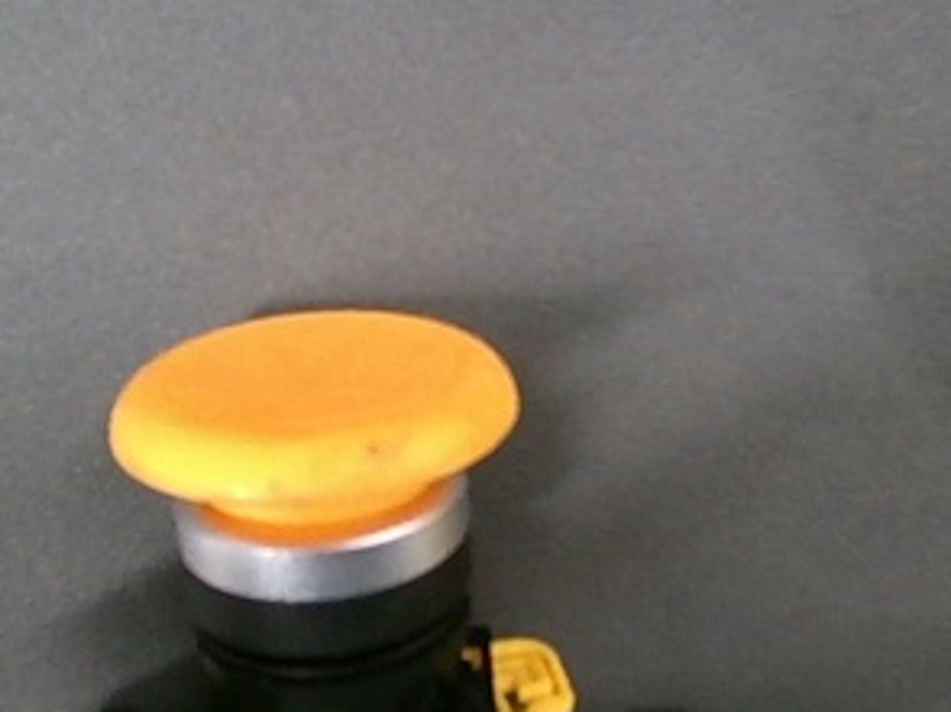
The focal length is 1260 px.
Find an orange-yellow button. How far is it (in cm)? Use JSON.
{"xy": [289, 422], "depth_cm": 11.4}
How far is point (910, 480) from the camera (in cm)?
14.8
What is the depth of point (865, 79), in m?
0.134
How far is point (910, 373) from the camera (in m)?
0.144
